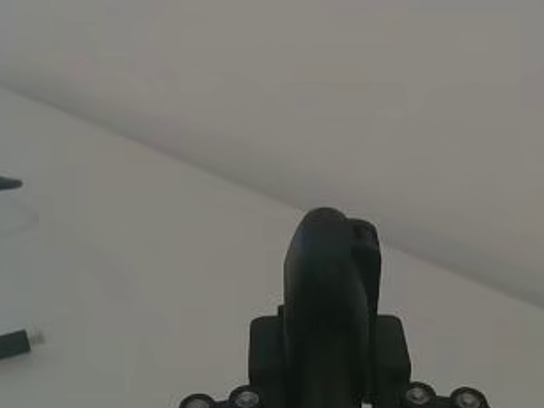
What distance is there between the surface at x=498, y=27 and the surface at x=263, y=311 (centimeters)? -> 17.4
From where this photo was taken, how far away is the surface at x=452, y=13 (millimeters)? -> 340
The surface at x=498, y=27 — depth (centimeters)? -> 32.8
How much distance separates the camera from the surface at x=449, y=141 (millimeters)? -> 368
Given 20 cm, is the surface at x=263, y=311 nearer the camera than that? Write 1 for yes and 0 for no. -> 0
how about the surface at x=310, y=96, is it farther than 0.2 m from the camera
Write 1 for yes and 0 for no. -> 1
